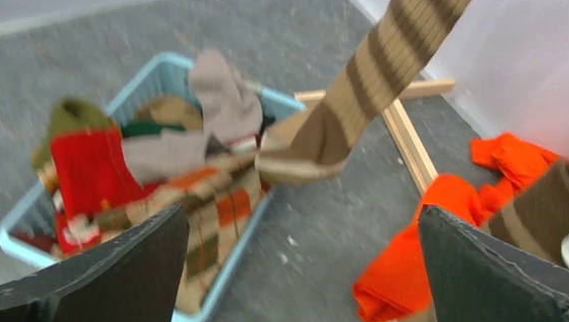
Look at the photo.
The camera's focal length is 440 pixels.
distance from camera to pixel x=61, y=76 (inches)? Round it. 25in
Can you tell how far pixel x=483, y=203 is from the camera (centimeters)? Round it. 52cm
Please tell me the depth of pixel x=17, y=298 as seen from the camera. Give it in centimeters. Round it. 7cm
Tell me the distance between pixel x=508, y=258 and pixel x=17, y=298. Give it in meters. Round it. 0.09m
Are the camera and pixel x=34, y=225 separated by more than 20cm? yep
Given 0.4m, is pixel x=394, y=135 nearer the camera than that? nope
